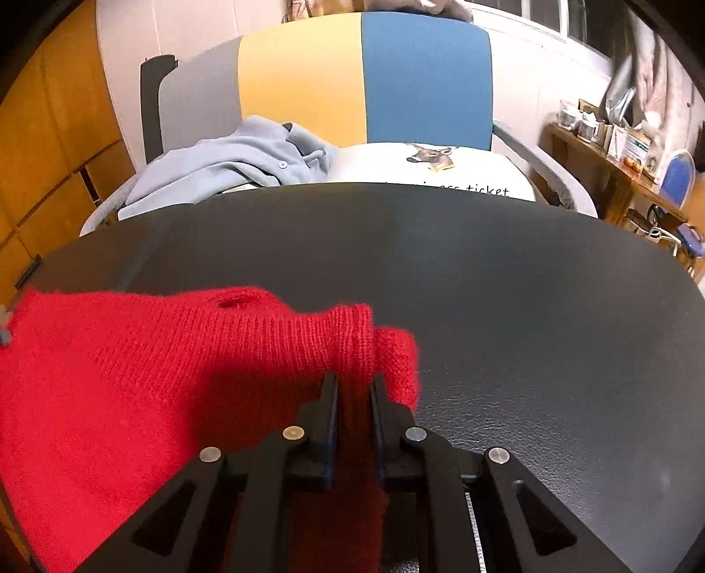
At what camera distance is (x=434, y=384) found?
0.475 feet

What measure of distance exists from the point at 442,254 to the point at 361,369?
136mm

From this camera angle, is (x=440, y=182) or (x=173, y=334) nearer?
(x=173, y=334)

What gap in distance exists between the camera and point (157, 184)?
55.2 centimetres

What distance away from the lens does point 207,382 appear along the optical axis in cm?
13.0

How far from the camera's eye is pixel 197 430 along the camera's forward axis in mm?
122

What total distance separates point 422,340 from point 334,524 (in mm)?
117

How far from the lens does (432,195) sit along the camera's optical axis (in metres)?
0.27

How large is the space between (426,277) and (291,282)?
0.10m

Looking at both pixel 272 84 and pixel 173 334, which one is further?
pixel 272 84

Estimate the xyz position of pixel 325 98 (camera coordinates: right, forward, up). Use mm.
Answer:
(-75, 594, 590)

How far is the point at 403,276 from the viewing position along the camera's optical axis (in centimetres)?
19.8

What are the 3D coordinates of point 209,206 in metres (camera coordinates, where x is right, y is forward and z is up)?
(-0.191, 0.307, 0.135)

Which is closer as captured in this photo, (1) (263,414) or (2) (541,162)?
(1) (263,414)

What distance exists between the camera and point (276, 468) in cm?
6.0

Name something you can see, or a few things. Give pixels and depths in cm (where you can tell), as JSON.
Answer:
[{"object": "crumpled pale blue shirt", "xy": [238, 163], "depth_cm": 53.2}, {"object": "cluttered shelf", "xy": [617, 146]}, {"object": "table", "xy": [529, 331], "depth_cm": 15.9}]

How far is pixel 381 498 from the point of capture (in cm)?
9.7

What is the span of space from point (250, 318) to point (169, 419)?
0.08 m
